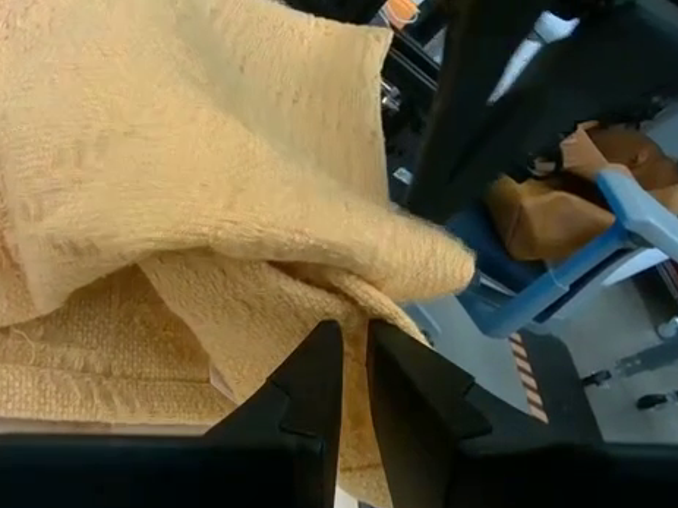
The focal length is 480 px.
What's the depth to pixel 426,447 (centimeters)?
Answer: 6.6 centimeters.
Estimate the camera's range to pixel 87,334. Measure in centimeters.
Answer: 14.1 centimeters.
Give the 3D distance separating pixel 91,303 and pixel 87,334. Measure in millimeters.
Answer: 10 millimeters.
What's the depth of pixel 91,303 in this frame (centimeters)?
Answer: 14.4 centimeters.
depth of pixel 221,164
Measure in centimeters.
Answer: 10.9 centimeters.
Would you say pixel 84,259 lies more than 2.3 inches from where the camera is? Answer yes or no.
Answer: Yes.
